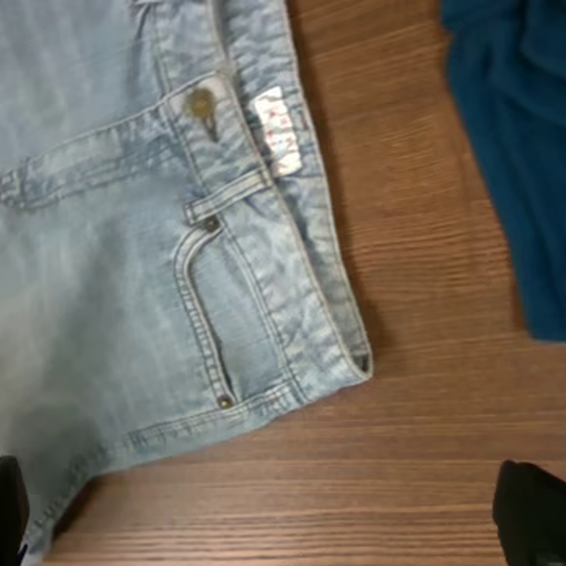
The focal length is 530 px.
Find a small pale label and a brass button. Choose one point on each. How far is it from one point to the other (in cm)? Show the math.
Small pale label: at (280, 139), depth ≈ 31.3 cm
Brass button: at (199, 106), depth ≈ 32.9 cm
Gap across the image ≈ 5.7 cm
Depth gap = 32.9 − 31.3 = 1.6 cm
Total distance = √(gap across the image² + depth gap²) = √(5.7² + 1.6²) = 5.9 cm
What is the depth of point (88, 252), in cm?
36.5
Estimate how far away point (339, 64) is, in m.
0.298
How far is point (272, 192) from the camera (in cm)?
31.6
